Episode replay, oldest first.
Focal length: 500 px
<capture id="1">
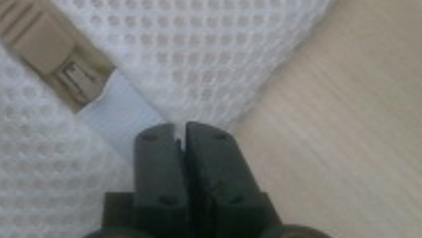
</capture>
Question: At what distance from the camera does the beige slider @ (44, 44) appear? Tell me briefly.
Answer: 0.099 m.

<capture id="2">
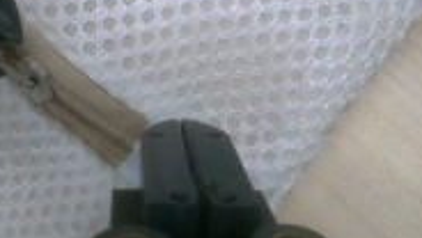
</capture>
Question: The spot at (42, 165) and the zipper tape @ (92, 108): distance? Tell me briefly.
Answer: About 0.017 m, straight-line.

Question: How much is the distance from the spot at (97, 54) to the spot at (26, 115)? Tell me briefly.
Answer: Close to 0.021 m.

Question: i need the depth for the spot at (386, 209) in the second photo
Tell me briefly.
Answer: Depth: 0.114 m.

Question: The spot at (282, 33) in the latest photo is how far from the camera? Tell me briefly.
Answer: 0.109 m or so.

